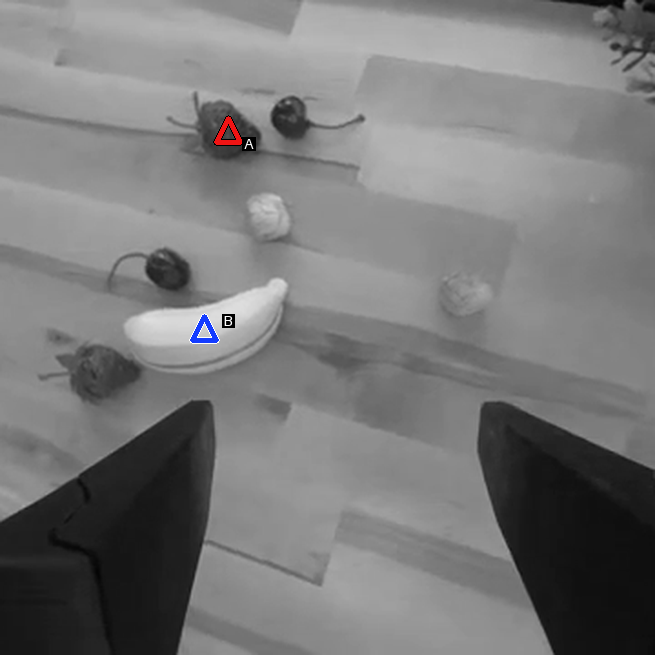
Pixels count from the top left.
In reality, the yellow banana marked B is 4 cm wide.
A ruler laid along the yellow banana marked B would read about 9 cm.
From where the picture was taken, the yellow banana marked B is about 32 cm away.
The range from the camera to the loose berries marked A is 35 cm.
